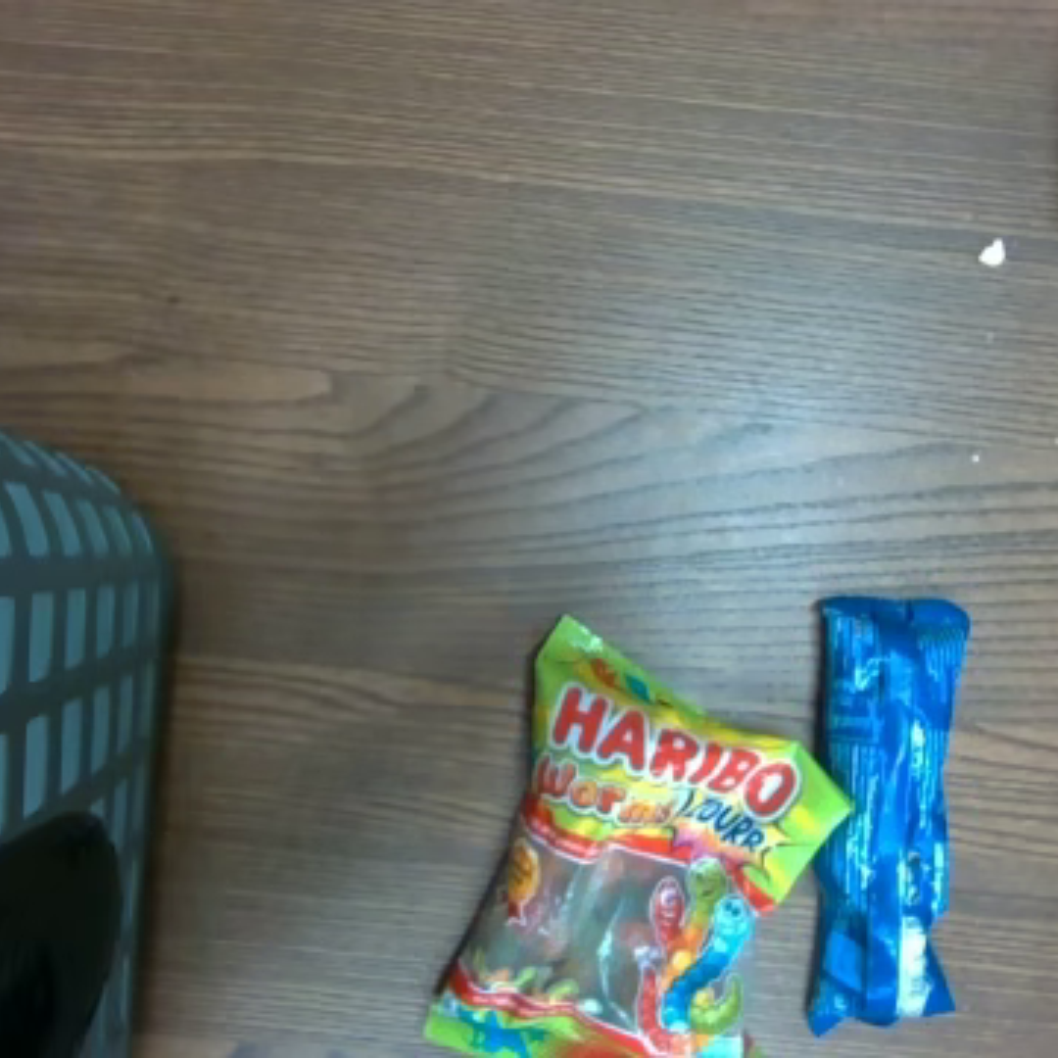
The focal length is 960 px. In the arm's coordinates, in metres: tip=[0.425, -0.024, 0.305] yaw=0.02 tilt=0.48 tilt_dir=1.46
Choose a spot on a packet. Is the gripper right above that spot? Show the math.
Packet: at (683, 809)
Spot straight below the gripper: (552, 625)
Gap right in the picture ~ 0.052 m
Gap up in the picture ~ -0.069 m
Picture right, in the arm's axes = (cos(yaw), sin(yaw)) = (cos(0.02), sin(0.02)) = (1.000, 0.020)
Picture up, in the arm's axes = (-sin(yaw), cos(yaw)) = (-0.020, 1.000)
Move = gap right * picture right + gap up * picture up = 0.052 * (1.000, 0.020) + (-0.069) * (-0.020, 1.000) = (0.053, -0.068) m
Target = tip + move = (0.425, -0.024) + (0.053, -0.068) = (0.478, -0.092) m
Distance to move = sqrt(0.053**2 + (-0.068)**2) = 0.086 m
Lined up (within 0.02 m)? 0.086 >= 0.02, so no
